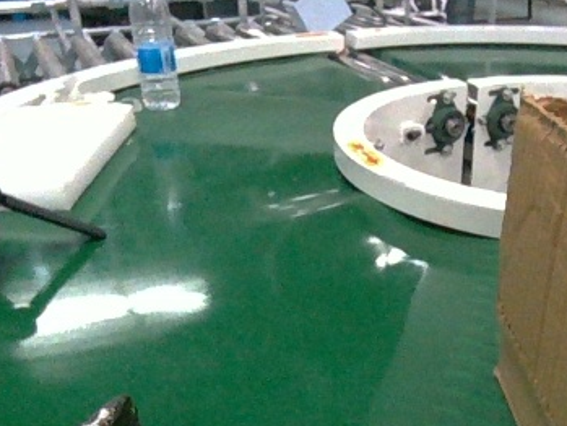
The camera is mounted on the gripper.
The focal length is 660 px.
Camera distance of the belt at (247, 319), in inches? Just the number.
21.7
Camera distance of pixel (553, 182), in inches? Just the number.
12.3
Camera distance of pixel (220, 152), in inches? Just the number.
36.7
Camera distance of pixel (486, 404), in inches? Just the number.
16.9
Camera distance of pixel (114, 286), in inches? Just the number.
24.1
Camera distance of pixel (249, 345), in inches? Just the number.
20.3
